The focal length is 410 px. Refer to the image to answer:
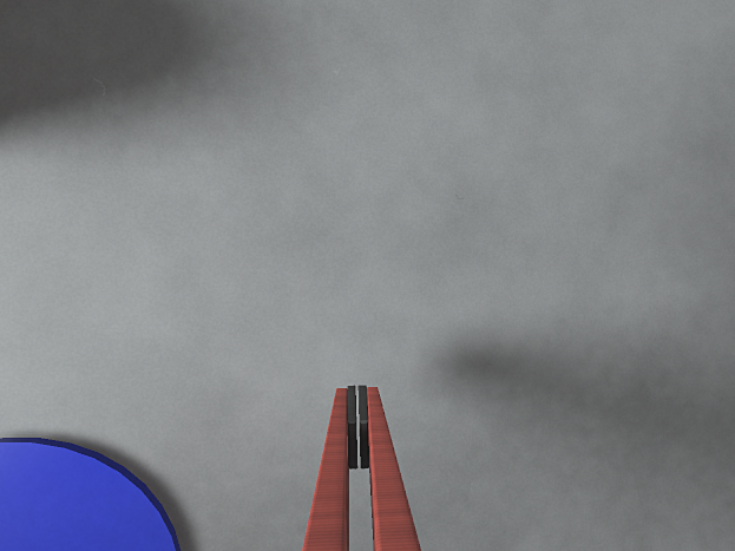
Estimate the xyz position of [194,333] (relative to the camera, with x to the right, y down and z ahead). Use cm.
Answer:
(-5.7, 1.9, 13.7)

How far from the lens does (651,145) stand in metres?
0.175

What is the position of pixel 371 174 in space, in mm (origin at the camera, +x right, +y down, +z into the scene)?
(1, -37, 150)

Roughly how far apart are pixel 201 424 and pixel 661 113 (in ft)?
0.718

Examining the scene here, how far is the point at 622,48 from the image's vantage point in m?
0.173

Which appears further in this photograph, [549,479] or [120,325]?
[549,479]

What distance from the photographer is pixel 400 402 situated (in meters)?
0.151

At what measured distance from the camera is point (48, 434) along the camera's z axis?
0.418 feet

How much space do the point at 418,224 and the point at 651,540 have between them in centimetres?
16.5

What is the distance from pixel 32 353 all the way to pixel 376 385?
0.110 m

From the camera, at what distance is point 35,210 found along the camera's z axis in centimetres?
12.7

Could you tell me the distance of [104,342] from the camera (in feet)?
0.430

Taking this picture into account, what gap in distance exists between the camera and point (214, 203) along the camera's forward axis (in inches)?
5.44

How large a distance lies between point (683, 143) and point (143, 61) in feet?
0.703

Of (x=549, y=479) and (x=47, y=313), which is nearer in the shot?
(x=47, y=313)

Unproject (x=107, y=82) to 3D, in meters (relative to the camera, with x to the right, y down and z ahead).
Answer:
(-0.083, -0.062, 0.132)

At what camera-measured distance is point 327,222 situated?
0.479 feet

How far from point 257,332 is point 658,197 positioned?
0.567 feet

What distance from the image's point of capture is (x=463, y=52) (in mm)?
158

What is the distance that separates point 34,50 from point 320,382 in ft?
0.456
